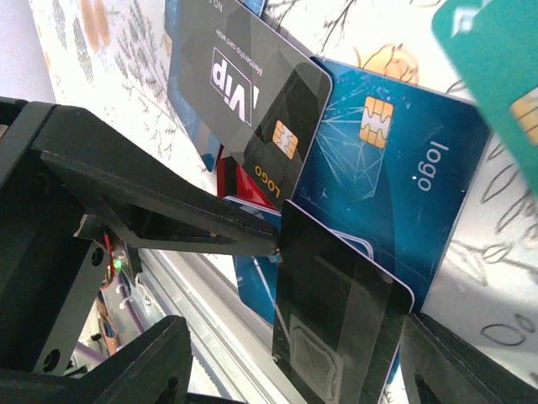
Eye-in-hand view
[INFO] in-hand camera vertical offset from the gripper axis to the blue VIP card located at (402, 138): up: 5.0 centimeters
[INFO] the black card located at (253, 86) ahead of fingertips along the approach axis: 5.3 centimeters
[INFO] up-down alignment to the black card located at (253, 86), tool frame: up: 5.6 centimeters
